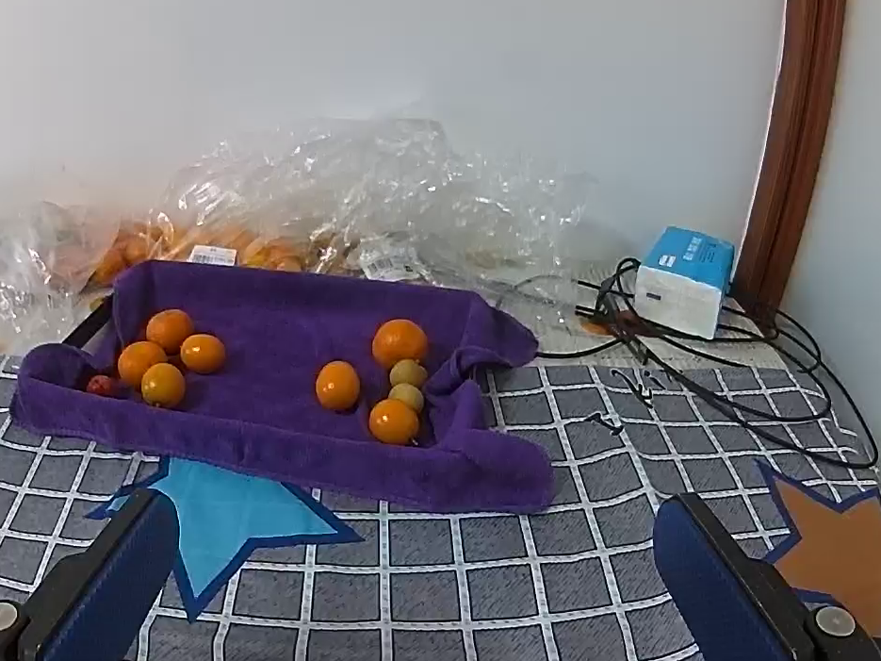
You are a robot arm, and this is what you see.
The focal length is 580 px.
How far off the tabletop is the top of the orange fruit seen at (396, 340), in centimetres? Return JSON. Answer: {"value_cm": 4.0}
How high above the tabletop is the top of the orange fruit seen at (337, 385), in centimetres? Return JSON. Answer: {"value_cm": 3.0}
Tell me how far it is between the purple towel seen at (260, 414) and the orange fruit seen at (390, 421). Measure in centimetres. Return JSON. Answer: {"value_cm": 10.0}
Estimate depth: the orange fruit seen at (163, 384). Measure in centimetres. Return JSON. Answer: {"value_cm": 39.0}
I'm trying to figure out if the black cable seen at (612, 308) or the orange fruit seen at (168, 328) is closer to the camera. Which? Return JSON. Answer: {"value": "orange fruit"}
